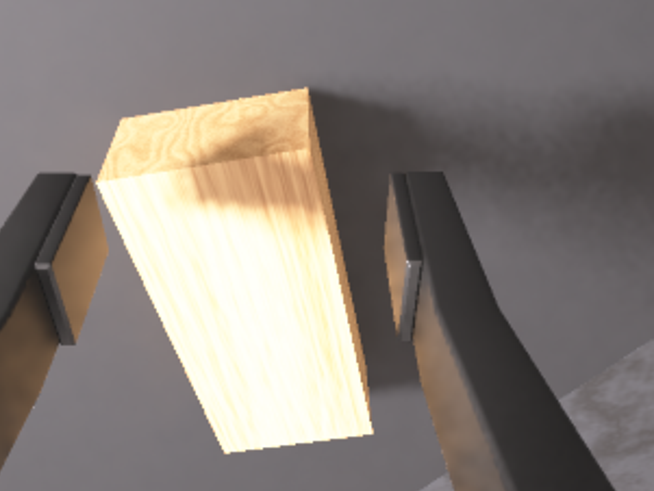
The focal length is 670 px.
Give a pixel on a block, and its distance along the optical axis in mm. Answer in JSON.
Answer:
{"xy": [244, 266], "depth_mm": 141}

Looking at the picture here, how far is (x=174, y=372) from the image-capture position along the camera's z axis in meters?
0.200

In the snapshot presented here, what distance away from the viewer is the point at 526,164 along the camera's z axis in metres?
0.154

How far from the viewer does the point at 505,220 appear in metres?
0.165

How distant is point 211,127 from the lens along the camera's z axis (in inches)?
5.23

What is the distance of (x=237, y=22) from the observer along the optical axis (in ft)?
0.419

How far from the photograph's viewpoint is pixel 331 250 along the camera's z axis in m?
0.139
